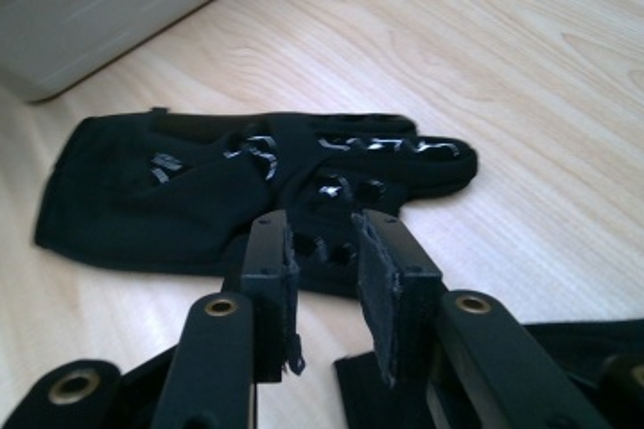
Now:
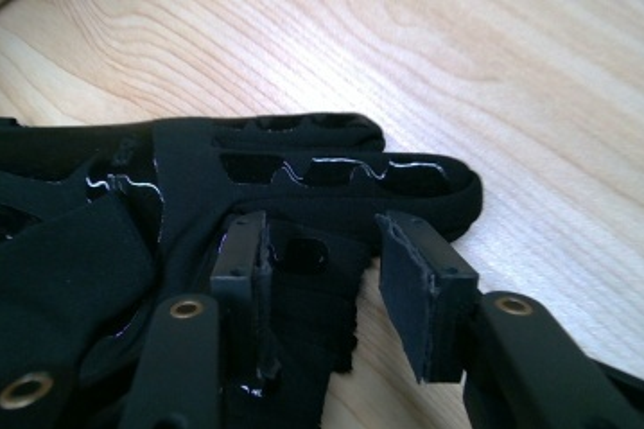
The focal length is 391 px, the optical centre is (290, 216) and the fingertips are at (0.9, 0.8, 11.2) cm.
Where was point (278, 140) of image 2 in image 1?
[351, 127]
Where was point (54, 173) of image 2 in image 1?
[203, 140]
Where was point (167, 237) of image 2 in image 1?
[278, 180]
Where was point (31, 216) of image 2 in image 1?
[188, 163]
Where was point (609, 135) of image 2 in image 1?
[560, 136]
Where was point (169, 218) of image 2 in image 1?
[282, 167]
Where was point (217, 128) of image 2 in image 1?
[311, 118]
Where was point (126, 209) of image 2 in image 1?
[252, 162]
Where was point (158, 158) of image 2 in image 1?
[273, 134]
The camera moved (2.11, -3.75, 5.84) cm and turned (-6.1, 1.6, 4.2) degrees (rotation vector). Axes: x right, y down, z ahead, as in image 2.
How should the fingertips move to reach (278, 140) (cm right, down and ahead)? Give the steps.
Match in image 1: (351, 127)
Lens distortion: small
With the camera's turn undone = (351, 127) rotated by (6.1, -1.6, -4.2) degrees = (333, 78)
Shift in y = 78 − 140 = -62 px
Pixels from centre = 78 − 216 = -138 px
Depth = (focal length × move down − pixels from centre × move ahead) / shift = (391 × (-3.75) − (-138) × 5.84) / (-62) = (-1466.25 − (-805.92)) / (-62) = -660.33 / (-62) = 10.7 cm
Right of the camera = (x − centre x) × depth / focal length = (278 − 290) × 10.7 / 391 = -0.3 cm
Down from the camera = (y − centre y) × depth / focal length = (140 − 216) × 10.7 / 391 = -2.1 cm
Offset = (right, down, depth) − fingertips = (-0.3, -2.1, 10.7) − (0.9, 0.8, 11.2) = (-1.2, -2.9, -0.5) cm
If I closed now, would that point be between the fingertips? no
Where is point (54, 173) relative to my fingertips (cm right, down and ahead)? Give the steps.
Match in image 1: (203, 140)
Lens distortion: small
With the camera's turn undone = (203, 140) rotated by (6.1, -1.6, -4.2) degrees = (182, 102)
Shift in x = 182 − 54 = 128 px
Pixels from centre = 182 − 290 = -108 px
Depth = (focal length × move right − pixels from centre × move ahead) / shift = (391 × 2.11 − (-108) × 5.84) / 128 = (825.01 − (-630.72)) / 128 = 1455.73 / 128 = 11.4 cm
Right of the camera = (x − centre x) × depth / focal length = (54 − 290) × 11.4 / 391 = -6.9 cm
Down from the camera = (y − centre y) × depth / focal length = (173 − 216) × 11.4 / 391 = -1.3 cm
Offset = (right, down, depth) − fingertips = (-6.9, -1.3, 11.4) − (0.9, 0.8, 11.2) = (-7.8, -2.1, 0.2) cm
If I closed now, would that point be between the fingertips? no
